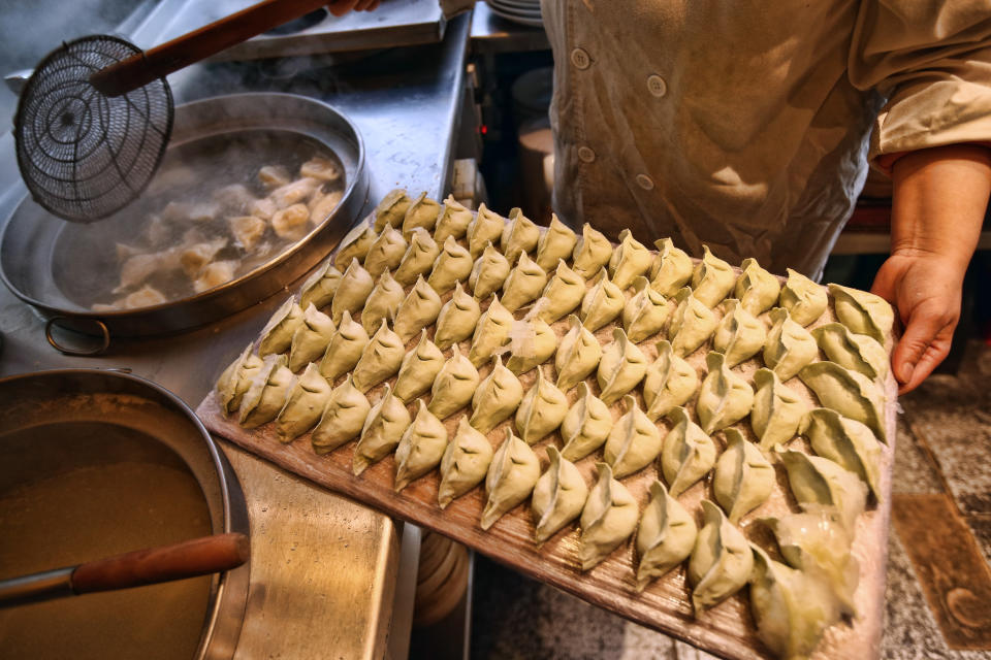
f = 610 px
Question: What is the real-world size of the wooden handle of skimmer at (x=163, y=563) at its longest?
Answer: 11.5 cm.

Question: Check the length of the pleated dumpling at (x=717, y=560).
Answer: 7.4 cm.

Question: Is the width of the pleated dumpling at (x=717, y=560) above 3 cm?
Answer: Yes.

